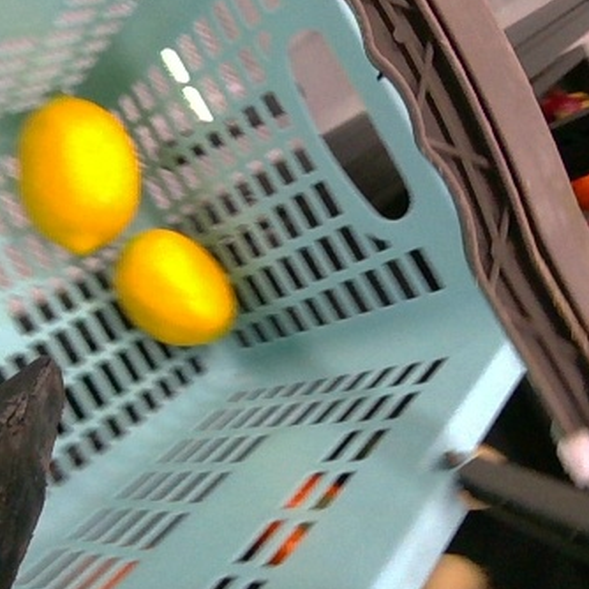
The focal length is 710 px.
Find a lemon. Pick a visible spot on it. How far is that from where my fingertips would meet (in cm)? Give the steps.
Where the fingertips would meet: pixel (340, 390), depth ≈ 10.2 cm
Lemon: pixel (78, 161), depth ≈ 37.0 cm
Forward = object depth − fingertip depth = 37.0 − 10.2 = 26.8 cm
Right of the fingertips ≈ -11.4 cm
Down from the fingertips ≈ -6.4 cm
Distance = √(forward² + right² + down²) = √(26.8² + (-11.4)² + (-6.4)²) = 29.8 cm
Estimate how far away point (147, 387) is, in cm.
41.5
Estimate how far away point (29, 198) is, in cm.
38.3
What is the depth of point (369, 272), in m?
0.40
